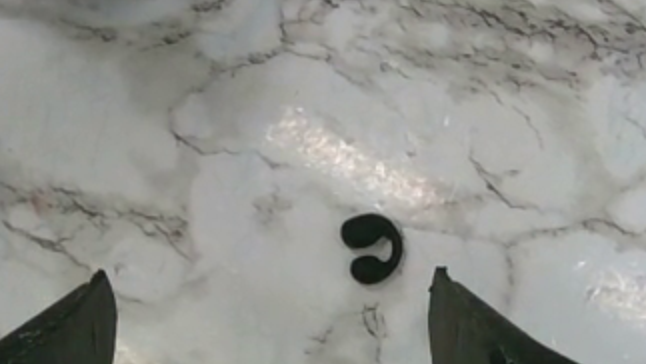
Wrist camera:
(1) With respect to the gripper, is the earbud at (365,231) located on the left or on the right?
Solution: Right, judging by the image.
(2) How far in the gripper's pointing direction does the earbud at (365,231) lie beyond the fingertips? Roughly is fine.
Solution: Roughly 10 cm.
